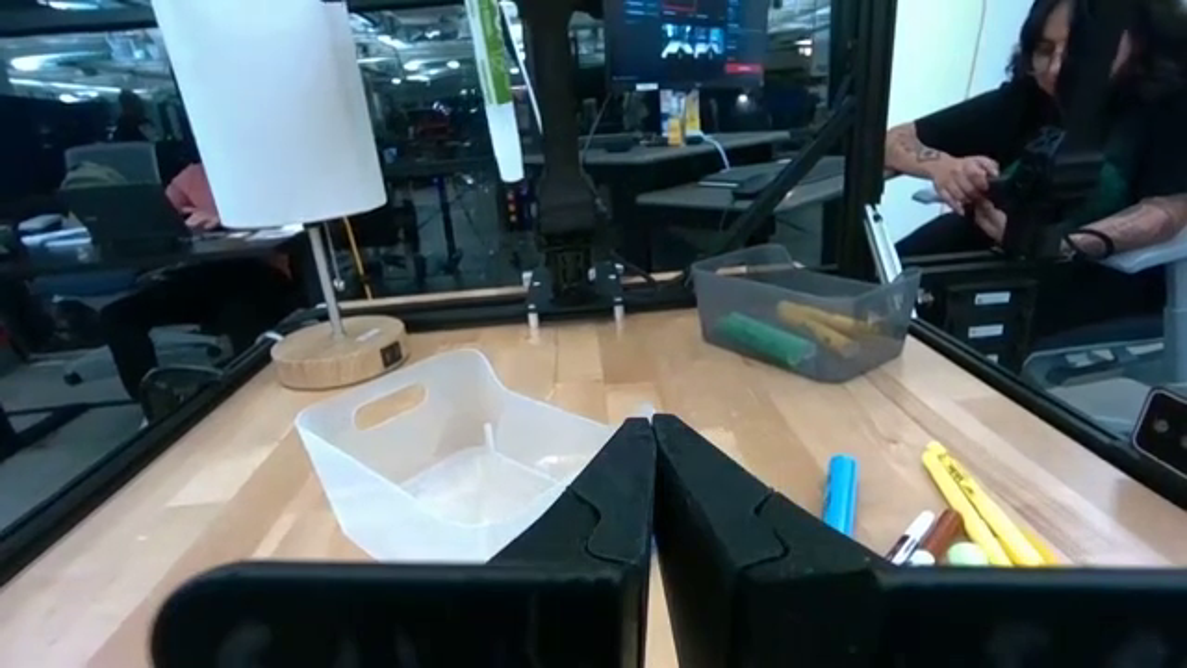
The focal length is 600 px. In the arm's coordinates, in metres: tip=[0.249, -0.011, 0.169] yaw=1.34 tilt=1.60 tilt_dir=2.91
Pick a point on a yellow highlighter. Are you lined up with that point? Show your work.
Yellow highlighter: at (987, 501)
Going straight down, the gripper lands: below the image
Offset right in the image ≈ 0.213 m
Offset up in the image ≈ 0.216 m
Image right, in the arm's axes = (cos(yaw), sin(yaw)) = (cos(1.34), sin(1.34)) = (0.229, 0.973)
Image up, in the arm's axes = (-sin(yaw), cos(yaw)) = (-0.973, 0.229)
Move = offset right × image right + offset up × image up = 0.213 × (0.229, 0.973) + 0.216 × (-0.973, 0.229) = (-0.161, 0.257) m
Target = tip + move = (0.249, -0.011) + (-0.161, 0.257) = (0.088, 0.246) m
Length of the move = √((-0.161)² + 0.257²) = 0.303 m
Lined up (within 0.02 m)? 0.303 ≥ 0.02, so no
